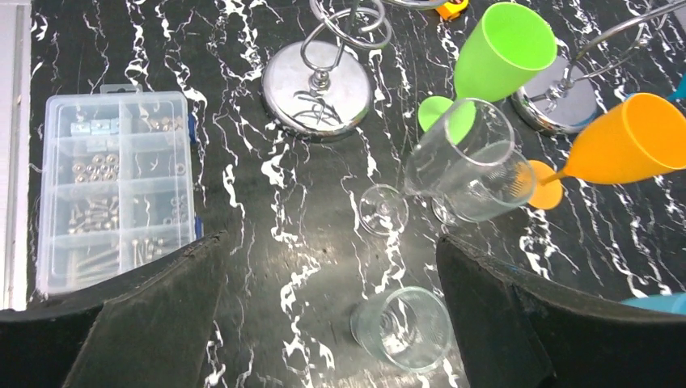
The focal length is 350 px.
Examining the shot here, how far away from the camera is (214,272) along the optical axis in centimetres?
13.6

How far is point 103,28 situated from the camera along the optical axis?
0.44m

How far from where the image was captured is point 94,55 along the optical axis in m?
0.43

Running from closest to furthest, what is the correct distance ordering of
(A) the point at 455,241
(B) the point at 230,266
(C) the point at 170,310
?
(C) the point at 170,310
(A) the point at 455,241
(B) the point at 230,266

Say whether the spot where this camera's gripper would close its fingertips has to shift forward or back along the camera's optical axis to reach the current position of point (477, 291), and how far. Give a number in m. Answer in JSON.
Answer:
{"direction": "back", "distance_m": 0.041}

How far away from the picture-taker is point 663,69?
63.6 cm

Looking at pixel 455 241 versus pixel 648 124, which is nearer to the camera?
pixel 455 241

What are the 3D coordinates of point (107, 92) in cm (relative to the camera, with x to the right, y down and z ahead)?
(-25.6, -11.8, 38.8)

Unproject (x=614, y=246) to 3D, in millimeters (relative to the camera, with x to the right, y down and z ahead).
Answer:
(397, 71, 493)

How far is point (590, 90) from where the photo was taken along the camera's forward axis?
554 millimetres

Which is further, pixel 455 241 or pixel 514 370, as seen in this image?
pixel 455 241

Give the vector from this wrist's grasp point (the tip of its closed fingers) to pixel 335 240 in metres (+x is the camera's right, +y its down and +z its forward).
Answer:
(0.001, 0.033, 0.266)

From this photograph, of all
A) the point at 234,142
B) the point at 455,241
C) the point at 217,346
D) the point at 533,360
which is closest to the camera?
the point at 533,360

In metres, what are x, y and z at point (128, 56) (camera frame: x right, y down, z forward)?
(-0.262, -0.178, 0.435)

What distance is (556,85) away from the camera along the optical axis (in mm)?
538

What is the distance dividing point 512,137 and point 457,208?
16.0cm

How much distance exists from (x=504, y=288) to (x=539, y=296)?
1.2 centimetres

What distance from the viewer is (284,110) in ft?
1.42

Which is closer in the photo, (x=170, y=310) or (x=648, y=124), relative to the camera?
(x=170, y=310)

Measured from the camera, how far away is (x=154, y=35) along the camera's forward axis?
45.0 cm

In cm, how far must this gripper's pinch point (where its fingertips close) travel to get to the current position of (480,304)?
6.5

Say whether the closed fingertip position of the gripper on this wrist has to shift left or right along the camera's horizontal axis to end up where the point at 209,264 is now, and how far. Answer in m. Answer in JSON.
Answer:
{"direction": "left", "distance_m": 0.045}

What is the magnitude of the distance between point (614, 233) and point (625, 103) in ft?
0.78

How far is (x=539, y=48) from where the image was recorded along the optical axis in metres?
0.36

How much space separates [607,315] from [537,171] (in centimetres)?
50.5

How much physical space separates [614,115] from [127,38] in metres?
0.57

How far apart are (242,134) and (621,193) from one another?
0.56 m
